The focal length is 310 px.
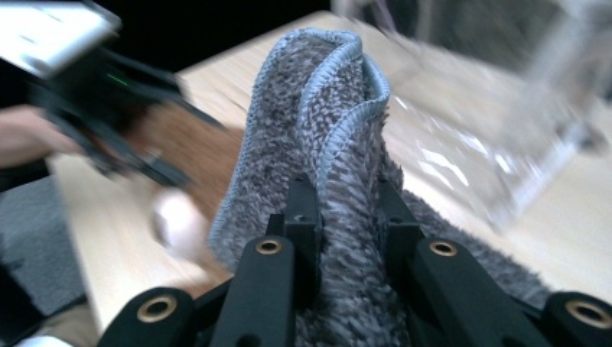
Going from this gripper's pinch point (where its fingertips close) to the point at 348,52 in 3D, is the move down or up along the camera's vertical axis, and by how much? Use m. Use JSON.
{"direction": "up", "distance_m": 0.046}

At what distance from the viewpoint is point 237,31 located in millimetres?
772

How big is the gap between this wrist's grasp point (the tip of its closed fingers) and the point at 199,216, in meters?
0.154

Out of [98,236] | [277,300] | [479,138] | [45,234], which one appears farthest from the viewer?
[45,234]

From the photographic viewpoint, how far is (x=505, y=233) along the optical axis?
293 mm

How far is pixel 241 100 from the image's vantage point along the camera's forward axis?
50.0 cm

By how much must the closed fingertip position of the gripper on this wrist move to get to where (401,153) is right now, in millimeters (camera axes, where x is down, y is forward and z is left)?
(-30, 266, -107)

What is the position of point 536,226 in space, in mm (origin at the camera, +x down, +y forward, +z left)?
(50, 294, -217)

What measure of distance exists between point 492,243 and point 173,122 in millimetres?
301

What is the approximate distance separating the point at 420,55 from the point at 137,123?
45.6 centimetres

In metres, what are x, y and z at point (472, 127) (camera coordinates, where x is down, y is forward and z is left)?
(-0.058, 0.395, -0.211)

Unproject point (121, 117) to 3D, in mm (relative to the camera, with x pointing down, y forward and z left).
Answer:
(-47, 266, 157)

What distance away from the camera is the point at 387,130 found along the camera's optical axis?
409 millimetres

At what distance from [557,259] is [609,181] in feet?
0.407

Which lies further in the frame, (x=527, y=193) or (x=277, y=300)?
(x=527, y=193)

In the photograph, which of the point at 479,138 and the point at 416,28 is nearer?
the point at 479,138

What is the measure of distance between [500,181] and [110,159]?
1.208ft

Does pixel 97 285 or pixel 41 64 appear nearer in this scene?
pixel 41 64

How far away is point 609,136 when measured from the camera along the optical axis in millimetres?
362

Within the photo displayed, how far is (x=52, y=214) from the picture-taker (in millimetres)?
1311

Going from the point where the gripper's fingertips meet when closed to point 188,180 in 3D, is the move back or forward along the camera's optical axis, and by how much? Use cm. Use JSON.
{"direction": "forward", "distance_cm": 12.4}

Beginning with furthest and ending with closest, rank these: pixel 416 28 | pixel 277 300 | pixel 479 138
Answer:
pixel 416 28, pixel 479 138, pixel 277 300

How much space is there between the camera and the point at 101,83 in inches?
9.71

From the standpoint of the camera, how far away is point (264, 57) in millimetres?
596

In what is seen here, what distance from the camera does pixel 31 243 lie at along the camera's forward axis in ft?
3.990

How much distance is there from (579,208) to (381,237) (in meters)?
0.332

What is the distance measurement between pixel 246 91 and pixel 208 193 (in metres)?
0.319
